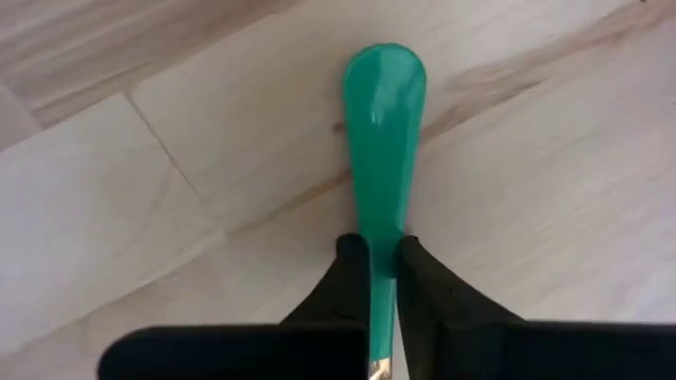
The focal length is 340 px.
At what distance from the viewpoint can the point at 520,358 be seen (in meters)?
0.036

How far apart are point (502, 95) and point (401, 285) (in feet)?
0.198

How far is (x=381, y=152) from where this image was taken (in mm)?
91

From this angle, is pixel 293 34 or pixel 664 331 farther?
pixel 293 34

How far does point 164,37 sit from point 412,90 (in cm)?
6.1

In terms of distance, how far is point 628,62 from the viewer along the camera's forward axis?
0.314 feet

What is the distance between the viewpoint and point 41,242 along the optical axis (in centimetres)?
8.9

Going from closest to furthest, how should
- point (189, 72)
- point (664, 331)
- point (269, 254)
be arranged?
point (664, 331), point (189, 72), point (269, 254)

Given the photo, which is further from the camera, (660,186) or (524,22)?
(660,186)

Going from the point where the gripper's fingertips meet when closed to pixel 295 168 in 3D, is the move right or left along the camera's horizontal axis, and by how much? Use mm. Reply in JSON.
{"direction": "left", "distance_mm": 23}

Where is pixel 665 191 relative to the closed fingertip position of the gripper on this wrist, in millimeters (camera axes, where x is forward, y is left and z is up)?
(4, -99, 19)

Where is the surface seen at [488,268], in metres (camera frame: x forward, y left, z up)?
(0.114, -0.050, -0.025)

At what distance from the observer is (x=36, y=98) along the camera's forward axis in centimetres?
7.8

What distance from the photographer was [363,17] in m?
0.082

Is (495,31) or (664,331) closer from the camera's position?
(664,331)

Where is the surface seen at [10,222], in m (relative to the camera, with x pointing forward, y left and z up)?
(0.086, 0.085, -0.007)

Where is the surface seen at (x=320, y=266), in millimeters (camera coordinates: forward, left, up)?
(104, 6, -22)

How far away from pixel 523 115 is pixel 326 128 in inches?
2.24

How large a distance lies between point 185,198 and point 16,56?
0.154 ft

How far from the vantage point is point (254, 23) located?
0.261 feet

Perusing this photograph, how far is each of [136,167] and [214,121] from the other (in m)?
0.023

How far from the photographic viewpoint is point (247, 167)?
9.1cm

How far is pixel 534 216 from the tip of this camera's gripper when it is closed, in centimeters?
5.4

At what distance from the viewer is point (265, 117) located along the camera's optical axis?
0.286 ft

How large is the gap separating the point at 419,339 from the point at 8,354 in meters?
0.119

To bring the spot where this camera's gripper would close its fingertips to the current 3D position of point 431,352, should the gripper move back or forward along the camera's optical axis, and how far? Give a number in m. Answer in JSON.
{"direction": "back", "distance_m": 0.050}

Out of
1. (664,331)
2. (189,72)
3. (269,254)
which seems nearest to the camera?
(664,331)
